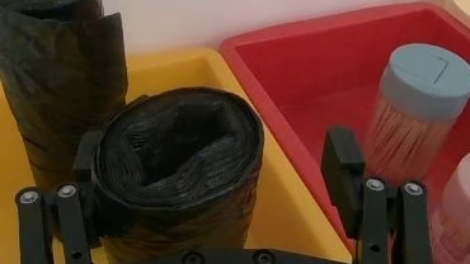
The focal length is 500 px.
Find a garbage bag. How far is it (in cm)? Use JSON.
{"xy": [55, 46], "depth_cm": 18.9}
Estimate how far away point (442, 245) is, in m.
0.250
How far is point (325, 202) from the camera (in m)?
0.244
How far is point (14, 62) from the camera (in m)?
0.197
